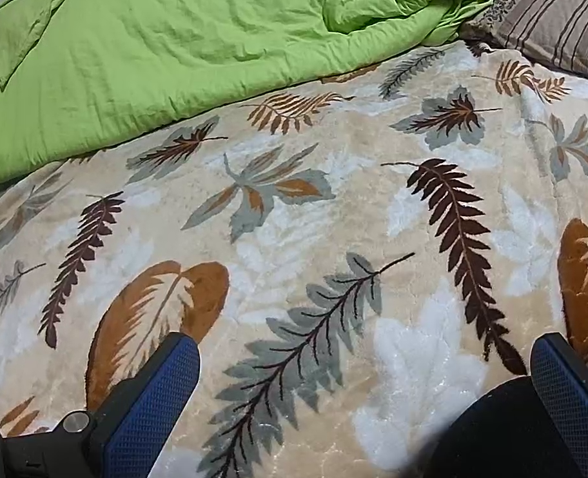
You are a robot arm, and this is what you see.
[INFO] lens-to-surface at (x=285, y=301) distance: 29 centimeters
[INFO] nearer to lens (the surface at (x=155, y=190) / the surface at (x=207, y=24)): the surface at (x=155, y=190)
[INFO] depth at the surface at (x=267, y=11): 67 centimeters
